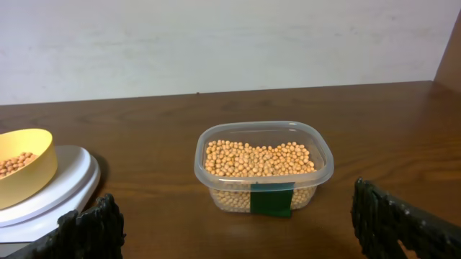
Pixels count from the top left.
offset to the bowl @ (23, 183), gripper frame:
left by 0.231 m / down by 0.092 m / forward by 0.137 m
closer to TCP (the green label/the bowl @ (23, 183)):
green label
